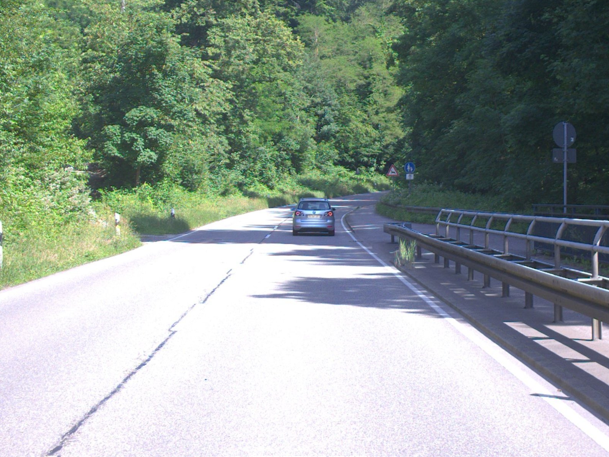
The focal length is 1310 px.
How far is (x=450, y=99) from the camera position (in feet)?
251

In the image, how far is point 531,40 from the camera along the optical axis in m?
46.3

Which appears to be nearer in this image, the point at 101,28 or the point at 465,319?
the point at 465,319

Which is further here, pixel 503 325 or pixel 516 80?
pixel 516 80

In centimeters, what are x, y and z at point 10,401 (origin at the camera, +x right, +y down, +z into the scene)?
(-227, 133, 1016)

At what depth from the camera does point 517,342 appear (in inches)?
538

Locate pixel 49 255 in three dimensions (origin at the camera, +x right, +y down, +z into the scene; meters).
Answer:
(-5.48, 0.57, 28.10)

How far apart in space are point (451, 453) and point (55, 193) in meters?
35.9

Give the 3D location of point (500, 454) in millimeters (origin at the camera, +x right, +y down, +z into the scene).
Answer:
(1195, 1371, 8003)

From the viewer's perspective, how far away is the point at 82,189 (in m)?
45.4

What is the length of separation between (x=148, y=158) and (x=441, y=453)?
55.2 metres

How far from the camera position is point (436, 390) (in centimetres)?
1079

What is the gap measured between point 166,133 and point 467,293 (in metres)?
42.9

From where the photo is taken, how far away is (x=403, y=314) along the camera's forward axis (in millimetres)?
17883

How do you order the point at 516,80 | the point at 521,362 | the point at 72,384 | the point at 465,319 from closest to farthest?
the point at 72,384, the point at 521,362, the point at 465,319, the point at 516,80

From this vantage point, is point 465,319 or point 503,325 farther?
point 465,319

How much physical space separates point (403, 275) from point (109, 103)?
40.6m

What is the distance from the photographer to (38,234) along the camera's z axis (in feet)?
105

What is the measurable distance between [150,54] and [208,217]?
8490 mm

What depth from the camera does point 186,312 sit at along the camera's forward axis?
718 inches

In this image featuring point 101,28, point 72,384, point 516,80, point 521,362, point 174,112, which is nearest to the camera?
point 72,384

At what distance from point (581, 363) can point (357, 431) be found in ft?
11.6

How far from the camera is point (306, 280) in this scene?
24677mm
